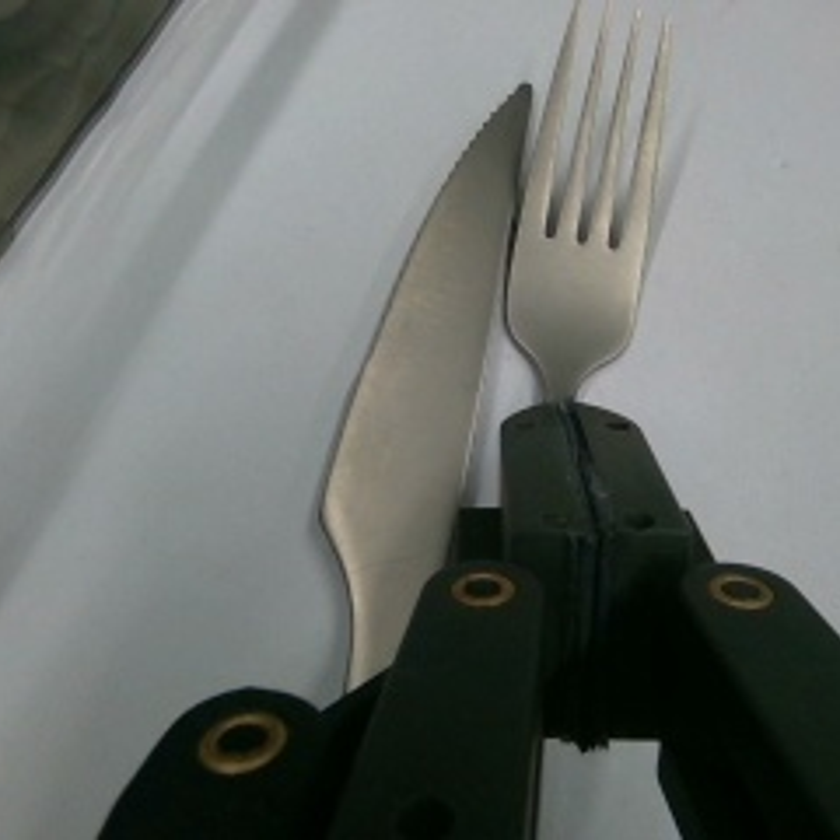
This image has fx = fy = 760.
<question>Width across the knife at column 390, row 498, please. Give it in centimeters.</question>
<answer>~2.0 cm</answer>
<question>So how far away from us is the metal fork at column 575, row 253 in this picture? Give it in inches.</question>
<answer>~5.4 in</answer>
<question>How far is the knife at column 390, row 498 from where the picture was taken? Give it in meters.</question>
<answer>~0.117 m</answer>
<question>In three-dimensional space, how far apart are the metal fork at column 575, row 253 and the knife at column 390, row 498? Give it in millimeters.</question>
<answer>~56 mm</answer>
